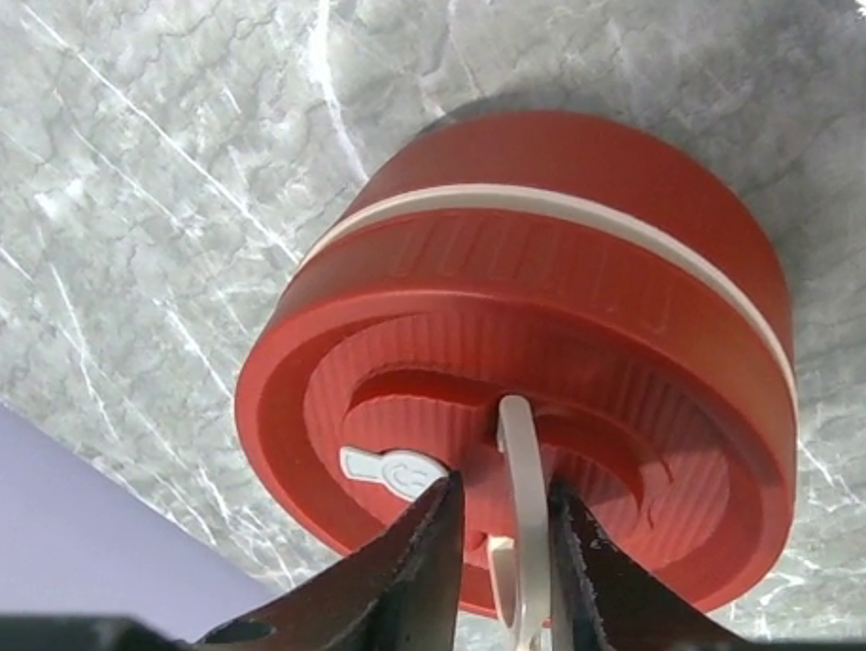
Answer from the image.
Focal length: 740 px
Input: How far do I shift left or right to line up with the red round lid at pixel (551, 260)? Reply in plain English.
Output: Centering the tool tip on the red round lid calls for a sideways translation of 8 mm right.
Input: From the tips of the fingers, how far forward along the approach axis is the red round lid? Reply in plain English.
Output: The remaining forward travel before the fingers are even with the red round lid is 11 mm.
